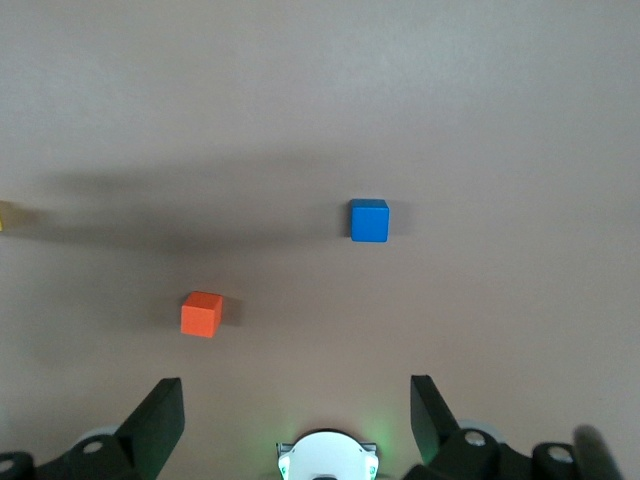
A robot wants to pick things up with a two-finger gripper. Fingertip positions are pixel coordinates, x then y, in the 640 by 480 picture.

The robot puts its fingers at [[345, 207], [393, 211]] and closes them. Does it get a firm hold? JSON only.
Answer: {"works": true}

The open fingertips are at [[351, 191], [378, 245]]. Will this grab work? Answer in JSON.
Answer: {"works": true}

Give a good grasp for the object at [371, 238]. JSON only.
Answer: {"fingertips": [[343, 218], [393, 219]]}

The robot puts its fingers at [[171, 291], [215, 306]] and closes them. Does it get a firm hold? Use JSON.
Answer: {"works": false, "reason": "finger_hits_object"}

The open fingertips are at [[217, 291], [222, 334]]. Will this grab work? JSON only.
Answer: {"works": true}

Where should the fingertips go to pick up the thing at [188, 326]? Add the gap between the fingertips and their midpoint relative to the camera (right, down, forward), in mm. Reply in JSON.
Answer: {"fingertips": [[183, 294], [227, 307]], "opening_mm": 73, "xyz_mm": [-184, 94, 609]}

